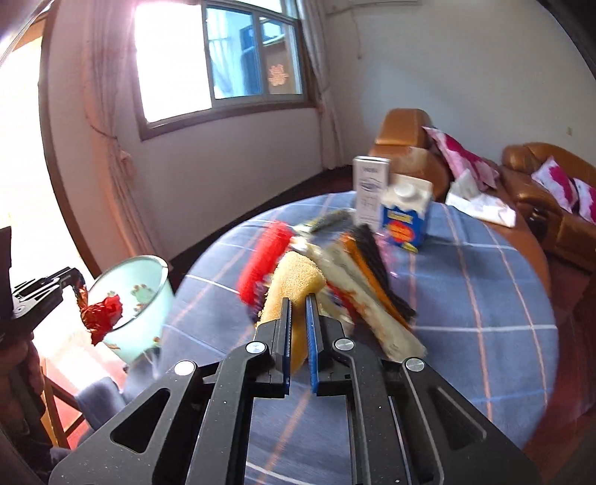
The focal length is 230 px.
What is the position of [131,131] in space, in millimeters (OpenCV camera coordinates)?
(-845, -588, 862)

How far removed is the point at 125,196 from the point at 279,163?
1.337 m

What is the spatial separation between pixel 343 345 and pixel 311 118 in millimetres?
2433

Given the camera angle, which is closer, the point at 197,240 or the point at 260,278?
the point at 260,278

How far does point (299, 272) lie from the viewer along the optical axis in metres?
0.125

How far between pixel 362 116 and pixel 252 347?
263.2cm

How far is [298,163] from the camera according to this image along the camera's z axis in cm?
213.5

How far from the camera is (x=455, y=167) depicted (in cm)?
101.5

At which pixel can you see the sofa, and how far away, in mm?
[410, 149], 1014 mm

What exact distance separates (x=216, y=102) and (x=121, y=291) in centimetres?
140.0

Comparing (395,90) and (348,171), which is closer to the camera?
(395,90)

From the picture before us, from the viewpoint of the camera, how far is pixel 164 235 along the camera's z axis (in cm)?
122.0

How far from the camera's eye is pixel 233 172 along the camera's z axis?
60.79 inches

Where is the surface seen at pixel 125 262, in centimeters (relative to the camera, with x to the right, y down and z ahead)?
(-37.4, 3.9, 40.8)

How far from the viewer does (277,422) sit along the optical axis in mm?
146

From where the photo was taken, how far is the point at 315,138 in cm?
224.4

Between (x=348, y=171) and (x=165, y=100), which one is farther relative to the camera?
(x=348, y=171)

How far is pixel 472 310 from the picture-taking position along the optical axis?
0.691 ft
